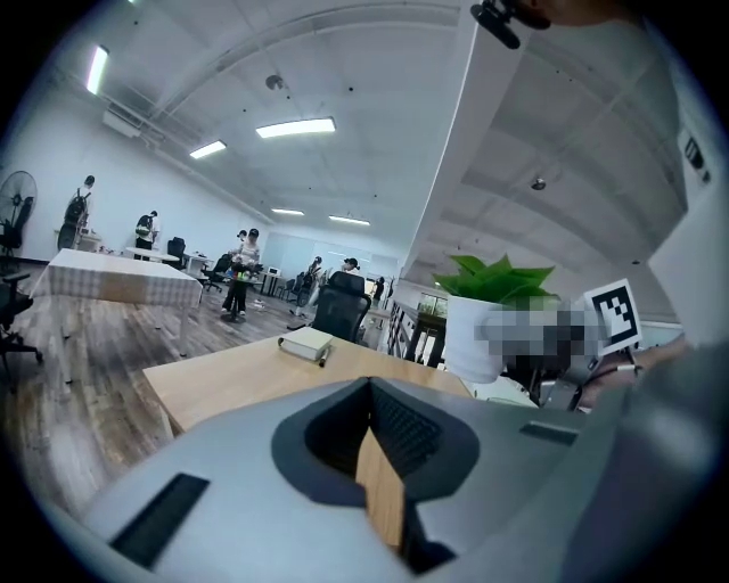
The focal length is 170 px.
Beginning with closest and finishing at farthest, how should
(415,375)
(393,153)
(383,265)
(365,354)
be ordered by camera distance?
(415,375) < (365,354) < (393,153) < (383,265)

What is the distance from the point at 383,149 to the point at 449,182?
2275 mm

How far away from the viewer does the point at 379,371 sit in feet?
2.131

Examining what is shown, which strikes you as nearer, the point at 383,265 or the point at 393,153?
the point at 393,153

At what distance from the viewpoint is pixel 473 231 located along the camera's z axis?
14.362 ft

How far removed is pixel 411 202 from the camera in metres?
4.284

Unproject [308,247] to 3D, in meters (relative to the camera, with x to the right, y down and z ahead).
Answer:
(-2.014, -1.606, 5.713)

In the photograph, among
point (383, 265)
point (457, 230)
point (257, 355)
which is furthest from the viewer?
point (383, 265)

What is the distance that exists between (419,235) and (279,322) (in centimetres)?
303.5

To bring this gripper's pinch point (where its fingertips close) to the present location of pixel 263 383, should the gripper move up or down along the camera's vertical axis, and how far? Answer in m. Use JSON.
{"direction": "down", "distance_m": 0.176}

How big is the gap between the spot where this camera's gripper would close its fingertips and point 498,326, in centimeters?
13.0

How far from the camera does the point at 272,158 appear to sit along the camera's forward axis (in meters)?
3.361

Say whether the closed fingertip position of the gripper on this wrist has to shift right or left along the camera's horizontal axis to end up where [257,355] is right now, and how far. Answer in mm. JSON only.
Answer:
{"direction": "left", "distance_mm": 362}

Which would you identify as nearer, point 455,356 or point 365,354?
point 455,356

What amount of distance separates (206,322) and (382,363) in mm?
2662

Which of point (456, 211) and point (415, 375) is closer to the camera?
point (415, 375)

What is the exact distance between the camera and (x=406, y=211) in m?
4.839

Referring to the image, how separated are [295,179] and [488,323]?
572.5 centimetres

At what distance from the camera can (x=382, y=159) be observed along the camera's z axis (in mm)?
2976

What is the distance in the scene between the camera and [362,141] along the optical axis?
2.573 metres

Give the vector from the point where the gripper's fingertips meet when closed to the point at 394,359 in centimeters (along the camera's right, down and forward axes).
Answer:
(14.0, 28.5, 73.3)

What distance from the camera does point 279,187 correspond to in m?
4.752

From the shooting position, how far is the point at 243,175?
12.869ft

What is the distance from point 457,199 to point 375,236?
2.901 m

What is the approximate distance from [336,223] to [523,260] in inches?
258.58

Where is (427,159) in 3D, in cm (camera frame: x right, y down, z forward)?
(116.1, -251.6, 264.5)

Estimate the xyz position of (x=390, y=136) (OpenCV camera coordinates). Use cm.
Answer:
(41.3, -268.9, 230.2)
